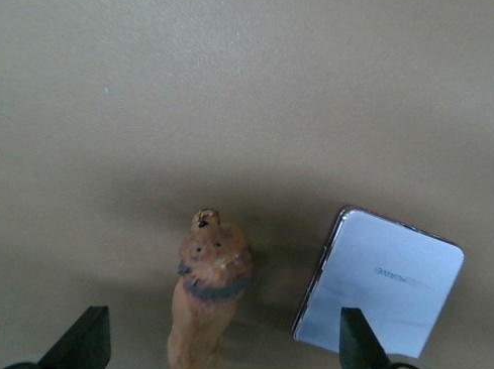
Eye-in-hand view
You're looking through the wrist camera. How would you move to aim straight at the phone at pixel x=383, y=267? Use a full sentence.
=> To center the phone at pixel x=383, y=267 on the tool axis, the gripper moves 84 mm to the right and 2 mm up.
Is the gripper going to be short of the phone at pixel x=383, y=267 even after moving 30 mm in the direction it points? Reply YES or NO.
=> YES
